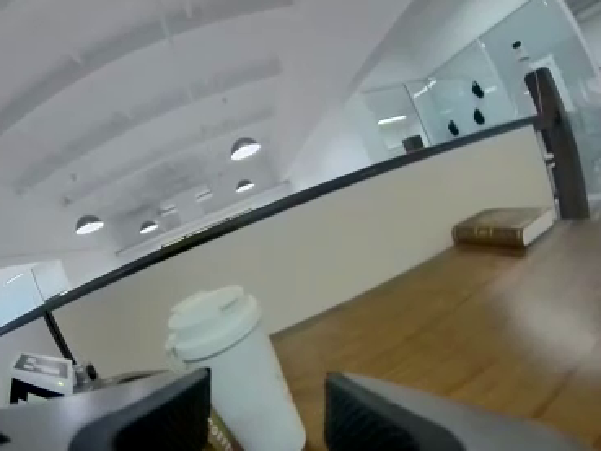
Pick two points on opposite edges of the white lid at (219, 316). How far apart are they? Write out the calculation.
True size ≈ 8.2 cm
Opposite edges: (166, 343), (255, 299)
Size in the image = sqrt((255 - 166)^2 + (343 - 299)^2) = 99 px
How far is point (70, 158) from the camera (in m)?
3.44
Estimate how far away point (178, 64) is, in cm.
284.5
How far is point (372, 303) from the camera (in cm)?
50.3
